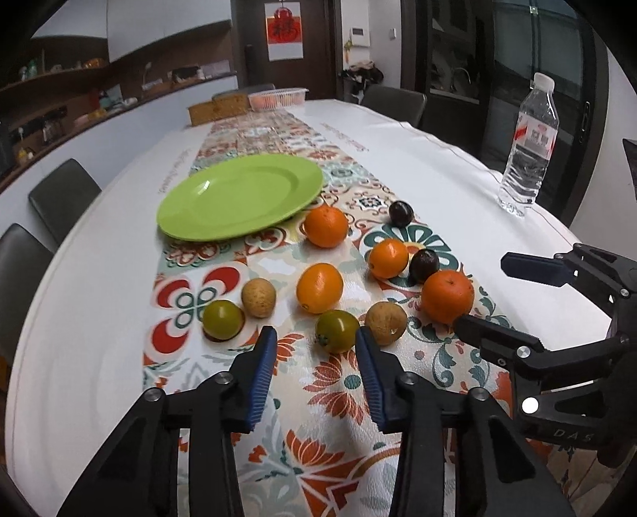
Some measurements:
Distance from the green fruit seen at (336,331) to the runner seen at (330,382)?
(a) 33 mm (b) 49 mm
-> a
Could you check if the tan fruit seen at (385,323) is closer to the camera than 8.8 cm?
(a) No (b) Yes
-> a
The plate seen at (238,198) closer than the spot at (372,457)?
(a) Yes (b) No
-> b
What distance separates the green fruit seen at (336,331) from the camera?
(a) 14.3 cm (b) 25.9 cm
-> a
